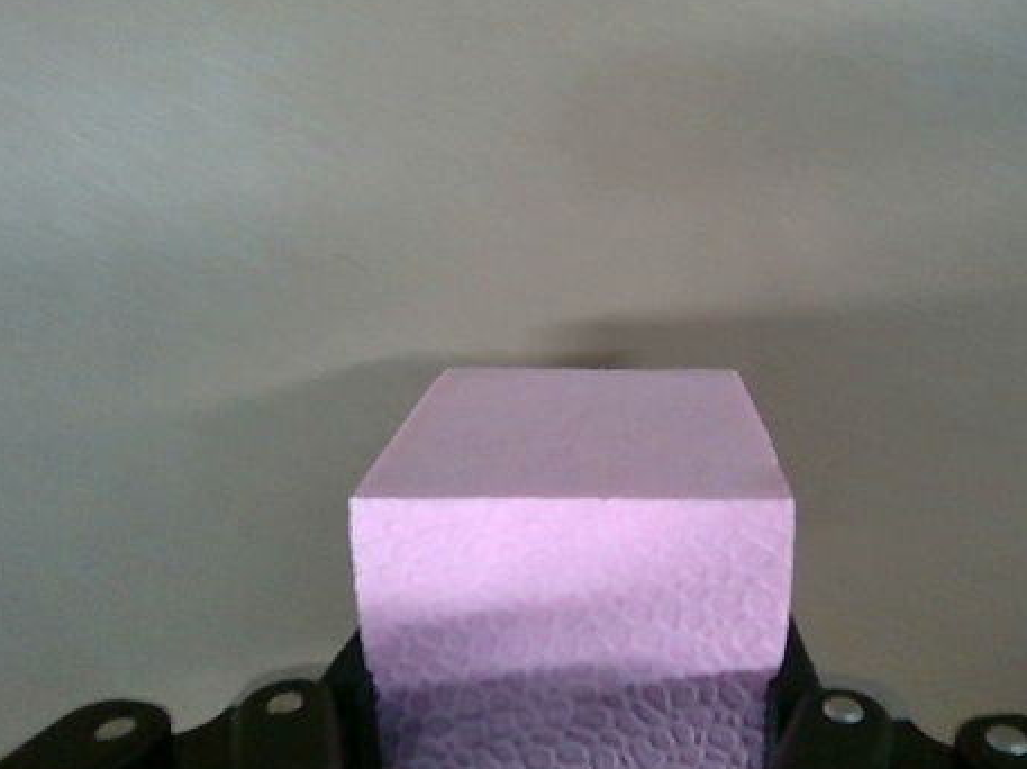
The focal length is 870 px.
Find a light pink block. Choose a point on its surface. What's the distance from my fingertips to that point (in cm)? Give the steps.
Where the fingertips would meet: pixel (586, 649), depth ≈ 16.4 cm
Light pink block: pixel (571, 536), depth ≈ 11.4 cm
Forward = object depth − fingertip depth = 11.4 − 16.4 = -5.0 cm
Right of the fingertips ≈ 0.1 cm
Down from the fingertips ≈ -3.4 cm
Total distance = √(forward² + right² + down²) = √((-5.0)² + 0.1² + (-3.4)²) = 6.0 cm
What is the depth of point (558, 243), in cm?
21.4
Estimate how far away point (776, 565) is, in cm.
11.6
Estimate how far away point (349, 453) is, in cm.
22.3
